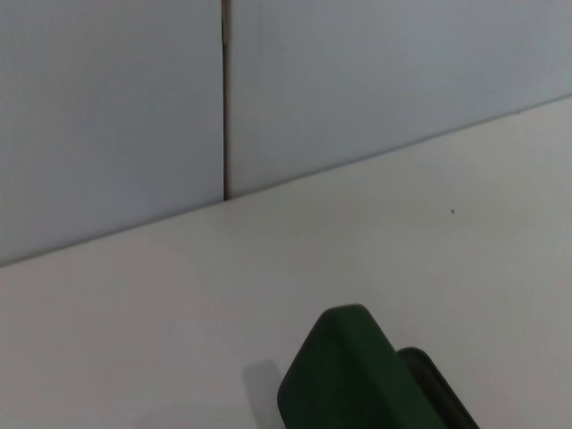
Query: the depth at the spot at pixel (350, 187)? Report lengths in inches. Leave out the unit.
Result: 16.3
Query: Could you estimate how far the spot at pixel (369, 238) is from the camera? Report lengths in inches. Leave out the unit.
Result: 14.9
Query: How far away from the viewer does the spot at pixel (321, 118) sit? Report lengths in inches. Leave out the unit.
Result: 14.8
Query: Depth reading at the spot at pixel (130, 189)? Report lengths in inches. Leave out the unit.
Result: 13.5
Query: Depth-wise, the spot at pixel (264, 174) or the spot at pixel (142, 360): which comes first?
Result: spot at pixel (142, 360)
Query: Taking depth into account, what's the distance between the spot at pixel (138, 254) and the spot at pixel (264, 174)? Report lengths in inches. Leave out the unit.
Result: 4.1
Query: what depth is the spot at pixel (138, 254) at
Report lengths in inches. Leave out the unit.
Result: 14.0
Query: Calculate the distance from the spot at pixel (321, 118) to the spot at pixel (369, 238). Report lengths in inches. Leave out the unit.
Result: 3.5
